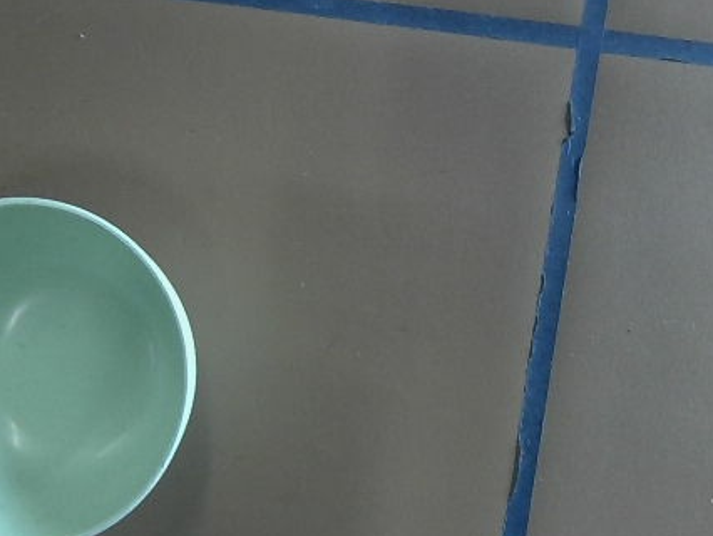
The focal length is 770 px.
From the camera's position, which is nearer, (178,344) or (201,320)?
(178,344)

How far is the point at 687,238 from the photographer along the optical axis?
33.1 cm

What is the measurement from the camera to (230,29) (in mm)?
352

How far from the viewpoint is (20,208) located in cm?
30.6

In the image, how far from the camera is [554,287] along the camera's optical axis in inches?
13.20

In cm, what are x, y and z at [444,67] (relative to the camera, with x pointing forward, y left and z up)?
(34.3, -3.9, 8.8)

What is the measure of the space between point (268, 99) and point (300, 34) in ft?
0.106

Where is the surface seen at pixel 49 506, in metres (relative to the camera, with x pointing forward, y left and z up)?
(0.319, 0.126, -0.098)

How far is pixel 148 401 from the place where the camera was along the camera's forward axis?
336mm

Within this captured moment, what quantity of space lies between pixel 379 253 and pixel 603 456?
0.131 metres

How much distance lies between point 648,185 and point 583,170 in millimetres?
29

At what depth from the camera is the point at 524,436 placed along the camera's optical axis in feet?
1.095

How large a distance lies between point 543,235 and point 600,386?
0.229 ft

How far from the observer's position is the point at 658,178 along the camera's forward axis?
0.333m

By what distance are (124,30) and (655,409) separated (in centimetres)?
28.9

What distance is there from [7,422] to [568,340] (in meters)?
0.246

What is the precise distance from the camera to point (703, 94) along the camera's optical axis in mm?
333

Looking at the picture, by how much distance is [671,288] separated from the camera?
331mm

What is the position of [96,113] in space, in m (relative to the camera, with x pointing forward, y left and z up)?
(0.356, 0.118, 0.070)
